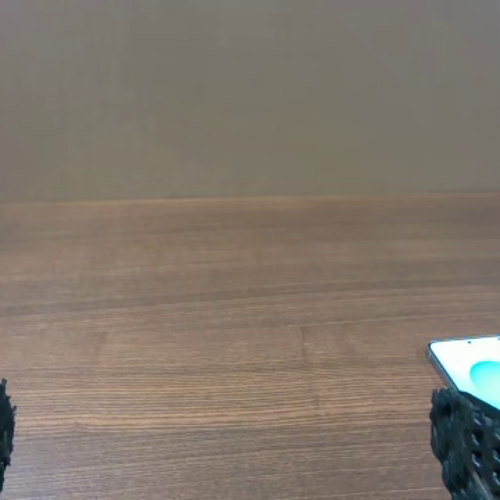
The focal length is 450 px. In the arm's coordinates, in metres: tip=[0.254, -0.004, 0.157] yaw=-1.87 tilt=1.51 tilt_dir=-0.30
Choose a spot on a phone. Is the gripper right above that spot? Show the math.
Phone: at (482, 363)
Where the gripper would land: below the picture
Offset right in the picture ≈ 0.187 m
Offset up in the picture ≈ 0.183 m
Picture right, in the arm's axes = (cos(yaw), sin(yaw)) = (cos(-1.87), sin(-1.87)) = (-0.295, -0.956)
Picture up, in the arm's axes = (-sin(yaw), cos(yaw)) = (0.956, -0.295)
Move = offset right × picture right + offset up × picture up = 0.187 × (-0.295, -0.956) + 0.183 × (0.956, -0.295) = (0.120, -0.233) m
Target = tip + move = (0.254, -0.004) + (0.120, -0.233) = (0.374, -0.237) m
Distance to move = √(0.120² + (-0.233)²) = 0.262 m
Lined up (within 0.02 m)? 0.262 ≥ 0.02, so no
